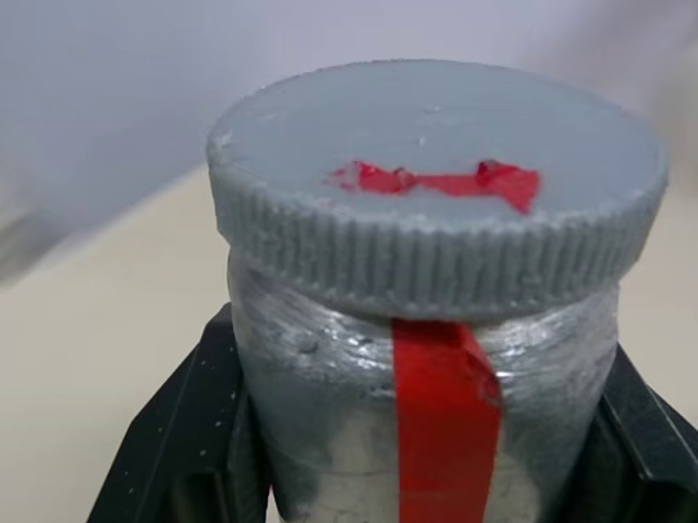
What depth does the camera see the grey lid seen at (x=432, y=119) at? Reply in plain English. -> From the lens, the grey lid seen at (x=432, y=119) is about 6.6 centimetres away.
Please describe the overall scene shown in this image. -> A close-up view shows a silvery cylindrical container with a ridged grey cap, situated between black gripper fingers. A red strip runs down the front of its body, and a torn red remnant lies on the cap. The background is blurred, with a pale cream surface and a greyish-lavender area beyond it.
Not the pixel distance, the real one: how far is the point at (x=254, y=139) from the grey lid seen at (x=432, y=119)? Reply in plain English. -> The actual distance between the point at (x=254, y=139) and the grey lid seen at (x=432, y=119) is close to 2.1 centimetres.
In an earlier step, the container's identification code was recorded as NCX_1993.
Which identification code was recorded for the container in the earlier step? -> The recorded identification code was NCX_1993.
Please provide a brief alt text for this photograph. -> A capped cylindrical container with red markings is positioned between two black gripper fingers.
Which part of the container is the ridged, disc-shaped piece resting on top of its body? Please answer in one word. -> Lid
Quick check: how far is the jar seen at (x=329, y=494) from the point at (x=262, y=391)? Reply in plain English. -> As the crow flies, the jar seen at (x=329, y=494) to the point at (x=262, y=391) is 1.4 centimetres.
